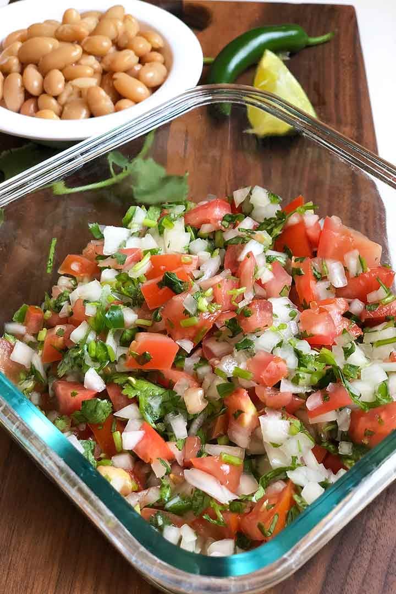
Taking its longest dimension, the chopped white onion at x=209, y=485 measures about 2 centimeters.
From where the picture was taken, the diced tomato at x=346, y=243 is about 41 centimeters away.
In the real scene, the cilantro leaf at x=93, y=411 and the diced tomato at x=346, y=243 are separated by 12 centimeters, point to point.
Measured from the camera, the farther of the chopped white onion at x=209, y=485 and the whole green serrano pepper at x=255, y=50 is the whole green serrano pepper.
